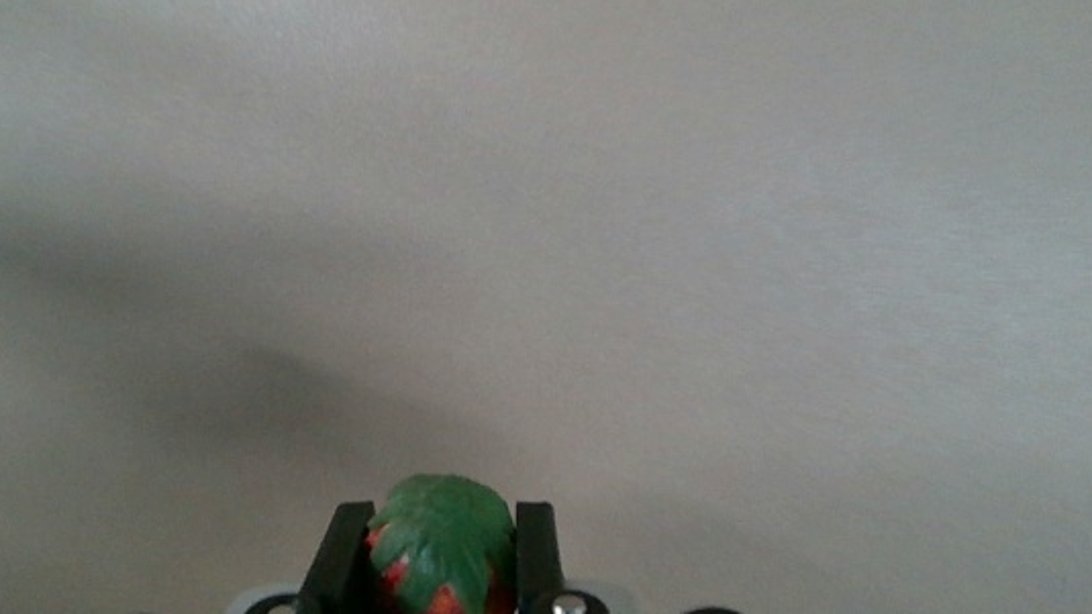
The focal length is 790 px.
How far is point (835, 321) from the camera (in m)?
0.256
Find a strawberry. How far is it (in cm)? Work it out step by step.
Location: (439, 539)
Endpoints: (377, 570), (514, 566)
Size in pixels = sqrt((514 - 377)^2 + (570 - 566)^2) = 137 px
Physical size ≈ 2.4 cm
Distance = focal length * physical size / size in pixels = 790 * 2.4 / 137 = 13.8 cm
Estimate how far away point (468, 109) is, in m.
0.268
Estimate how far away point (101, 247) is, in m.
0.282
